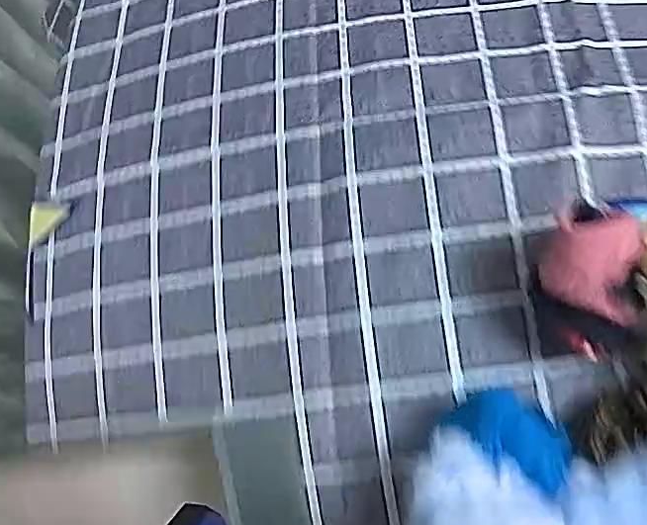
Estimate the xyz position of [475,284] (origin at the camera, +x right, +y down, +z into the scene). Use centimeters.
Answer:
(8.1, 1.1, 31.6)

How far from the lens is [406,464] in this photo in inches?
11.75

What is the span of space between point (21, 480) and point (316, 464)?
20.7 cm

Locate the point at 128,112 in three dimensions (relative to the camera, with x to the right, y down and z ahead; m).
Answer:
(-0.141, -0.106, 0.405)

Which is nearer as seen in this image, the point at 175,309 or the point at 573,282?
the point at 573,282

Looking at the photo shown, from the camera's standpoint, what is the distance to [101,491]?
1.100ft

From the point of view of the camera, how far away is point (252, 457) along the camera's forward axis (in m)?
0.25

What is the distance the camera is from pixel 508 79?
343mm

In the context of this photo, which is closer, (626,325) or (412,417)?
(626,325)

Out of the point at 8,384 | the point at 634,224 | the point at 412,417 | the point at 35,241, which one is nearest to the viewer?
the point at 634,224

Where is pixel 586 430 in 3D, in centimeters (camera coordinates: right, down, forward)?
(12.1, 7.9, 25.7)

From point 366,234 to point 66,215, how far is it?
0.702ft

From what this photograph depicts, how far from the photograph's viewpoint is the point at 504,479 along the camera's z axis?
232 mm

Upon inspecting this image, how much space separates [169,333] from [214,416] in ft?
0.18

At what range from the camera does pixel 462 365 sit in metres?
0.31

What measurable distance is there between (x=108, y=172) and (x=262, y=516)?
10.22 inches

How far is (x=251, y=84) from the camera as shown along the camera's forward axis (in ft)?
1.26

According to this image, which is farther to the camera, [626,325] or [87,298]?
[87,298]

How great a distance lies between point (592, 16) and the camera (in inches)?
13.50

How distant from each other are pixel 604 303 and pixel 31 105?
106.8 centimetres

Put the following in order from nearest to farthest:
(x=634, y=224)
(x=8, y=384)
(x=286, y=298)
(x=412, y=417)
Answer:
(x=634, y=224) → (x=412, y=417) → (x=286, y=298) → (x=8, y=384)

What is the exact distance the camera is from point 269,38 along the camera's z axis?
392mm

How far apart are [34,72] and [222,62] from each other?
83.6 cm
